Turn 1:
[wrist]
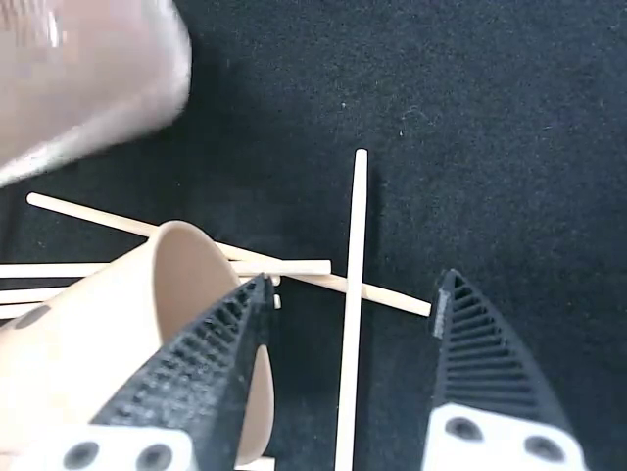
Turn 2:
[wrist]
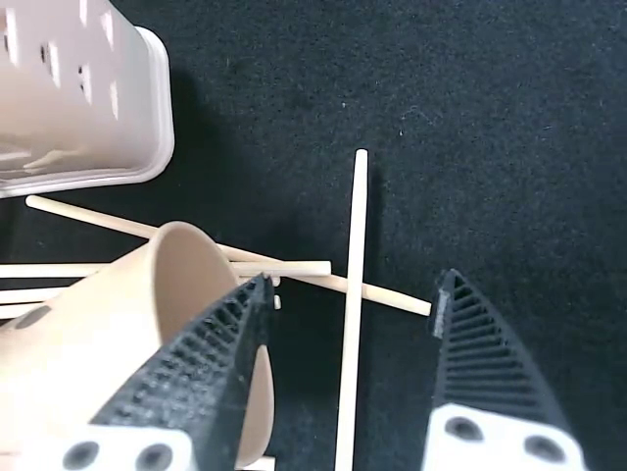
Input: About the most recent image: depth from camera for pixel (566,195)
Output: Approximately 177mm.
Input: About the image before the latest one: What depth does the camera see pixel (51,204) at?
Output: 206mm or so.
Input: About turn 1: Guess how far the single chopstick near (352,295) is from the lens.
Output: Close to 172mm.
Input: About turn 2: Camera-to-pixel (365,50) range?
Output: Its depth is about 209mm.
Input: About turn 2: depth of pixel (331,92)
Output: It's roughly 206mm from the lens.
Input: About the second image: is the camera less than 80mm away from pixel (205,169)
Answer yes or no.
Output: No.
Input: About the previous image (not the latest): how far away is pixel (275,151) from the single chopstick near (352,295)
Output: Just about 75mm.
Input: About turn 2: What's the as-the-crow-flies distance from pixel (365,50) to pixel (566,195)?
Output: It comes to 108mm.
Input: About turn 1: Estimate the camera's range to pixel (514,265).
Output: Roughly 173mm.
